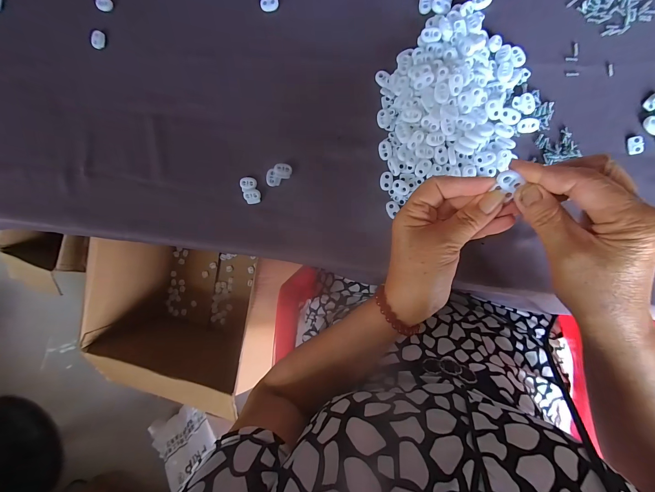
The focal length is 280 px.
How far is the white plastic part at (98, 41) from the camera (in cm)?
38.6
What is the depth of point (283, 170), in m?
0.357
